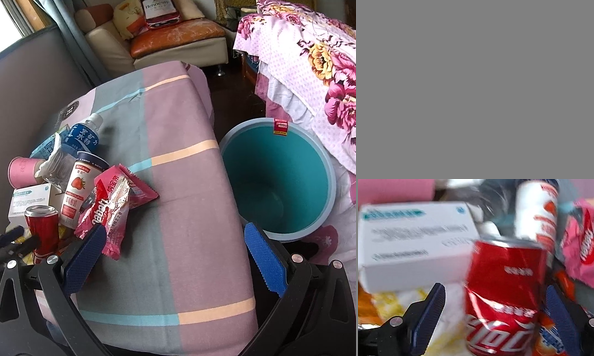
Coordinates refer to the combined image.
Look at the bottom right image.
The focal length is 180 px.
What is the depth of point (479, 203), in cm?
18.3
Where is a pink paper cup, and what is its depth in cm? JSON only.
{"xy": [391, 180], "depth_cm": 13.9}
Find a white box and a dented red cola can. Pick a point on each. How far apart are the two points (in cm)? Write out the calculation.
White box: at (414, 241), depth ~ 13.1 cm
Dented red cola can: at (502, 300), depth ~ 11.8 cm
Offset in the image plane ~ 7.9 cm
Depth offset = 13.1 - 11.8 = 1.3 cm
Straight-line distance = sqrt(offset in the image plane**2 + depth offset**2) = sqrt(7.9**2 + 1.3**2) = 8.0 cm
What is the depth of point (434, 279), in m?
0.137
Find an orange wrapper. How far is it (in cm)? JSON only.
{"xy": [546, 349], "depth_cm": 12.6}
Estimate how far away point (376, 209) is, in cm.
13.1
